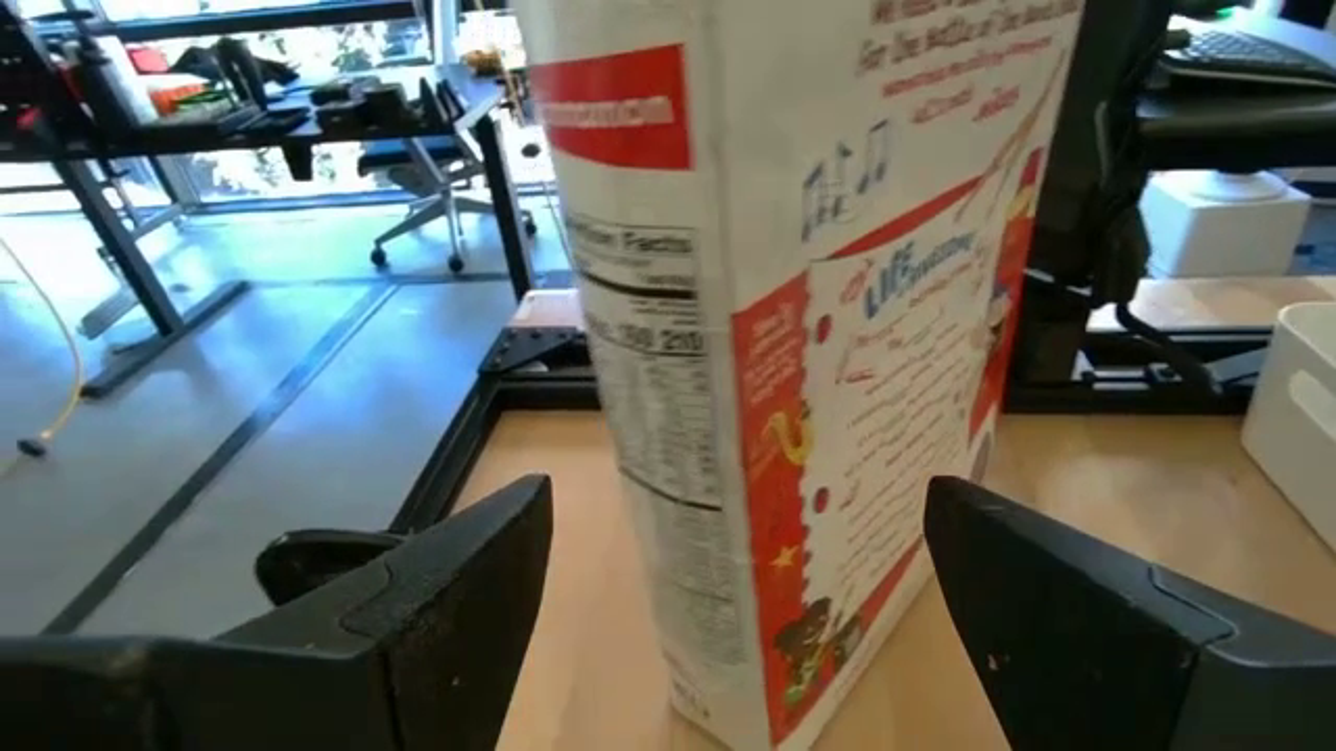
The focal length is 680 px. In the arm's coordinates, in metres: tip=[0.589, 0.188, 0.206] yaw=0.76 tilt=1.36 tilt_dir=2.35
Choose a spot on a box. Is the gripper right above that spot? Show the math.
Box: at (794, 313)
Spot straight below the gripper: below the image
Error right in the image ≈ 0.018 m
Error up in the image ≈ 0.060 m
Image right, in the arm's axes = (cos(yaw), sin(yaw)) = (cos(0.76), sin(0.76)) = (0.725, 0.689)
Image up, in the arm's axes = (-sin(yaw), cos(yaw)) = (-0.689, 0.725)
Move = error right × image right + error up × image up = 0.018 × (0.725, 0.689) + 0.060 × (-0.689, 0.725) = (-0.028, 0.056) m
New position = tip + move = (0.589, 0.188) + (-0.028, 0.056) = (0.561, 0.244) m
Length of the move = √((-0.028)² + 0.056²) = 0.063 m
Lined up (within 0.02 m)? 0.063 ≥ 0.02, so no
